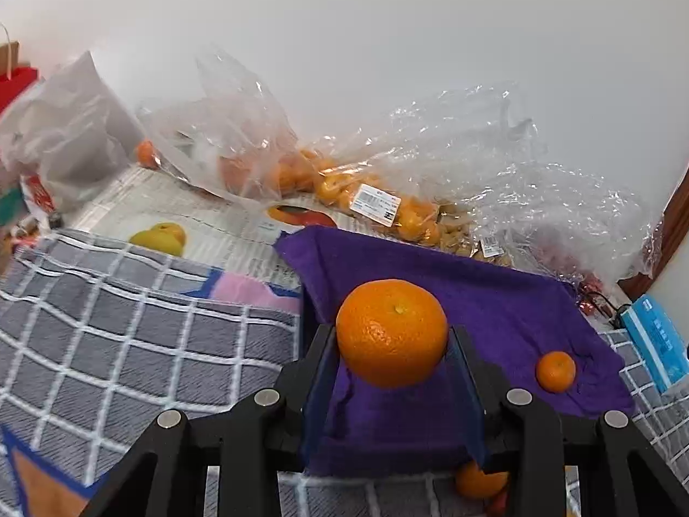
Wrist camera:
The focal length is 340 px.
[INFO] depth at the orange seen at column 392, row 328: 10.6 cm
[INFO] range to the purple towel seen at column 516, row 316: 35.9 cm
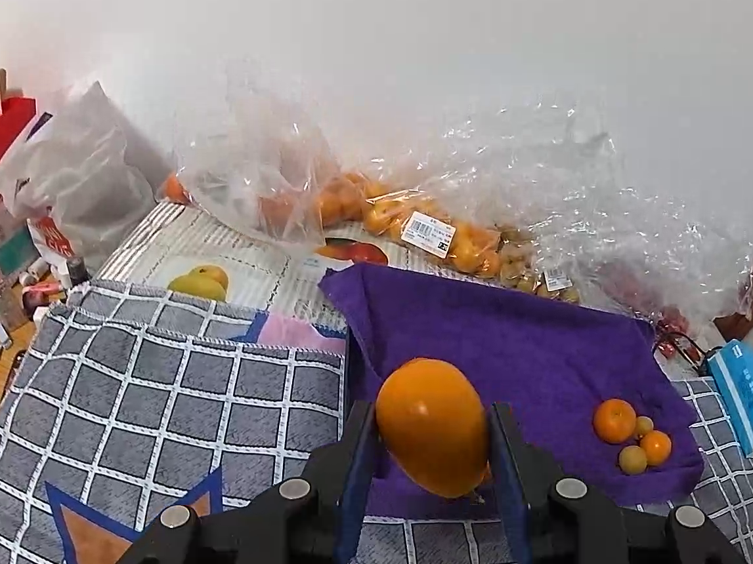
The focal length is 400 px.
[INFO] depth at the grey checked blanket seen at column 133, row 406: 22.0 cm
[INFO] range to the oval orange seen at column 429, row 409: 10.6 cm
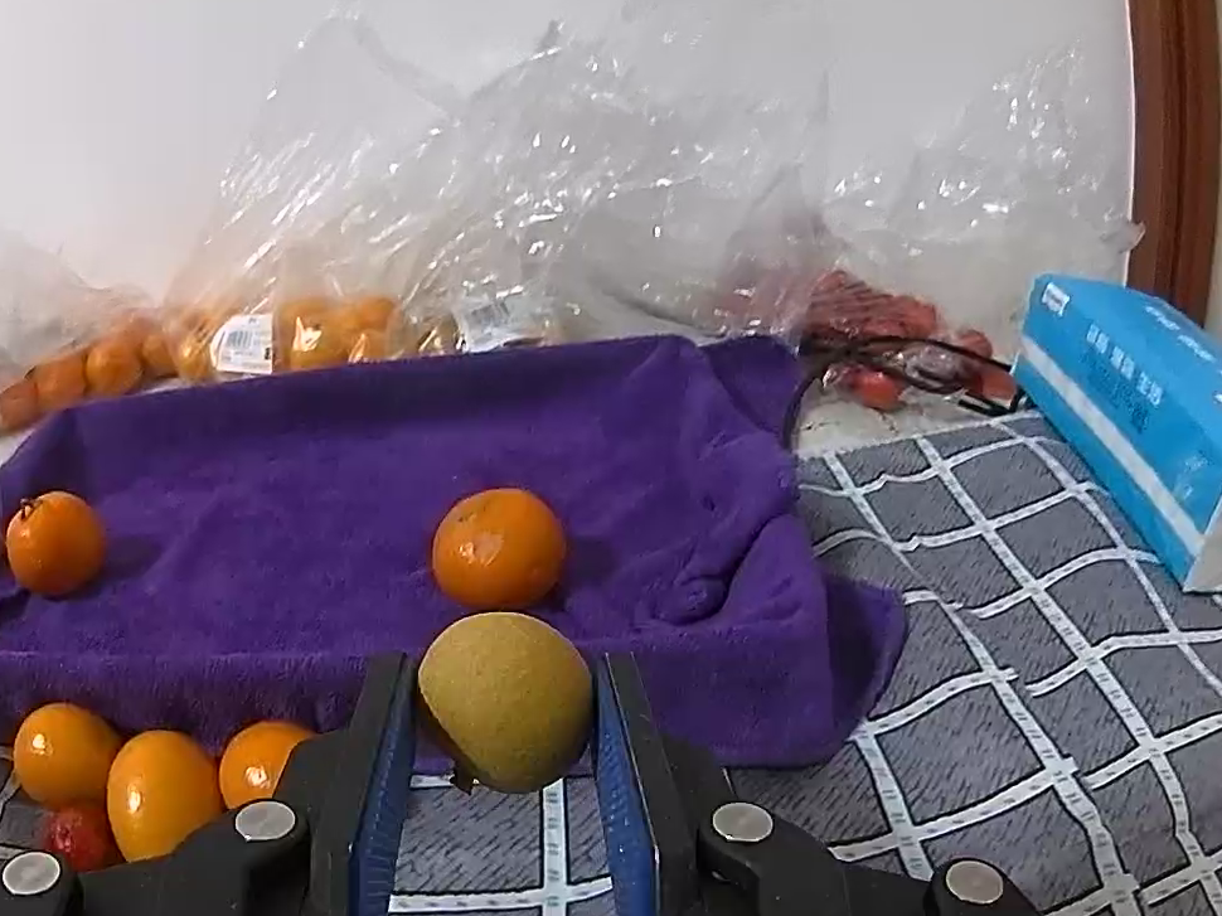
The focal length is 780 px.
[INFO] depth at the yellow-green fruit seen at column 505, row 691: 10.8 cm
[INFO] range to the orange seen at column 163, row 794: 16.7 cm
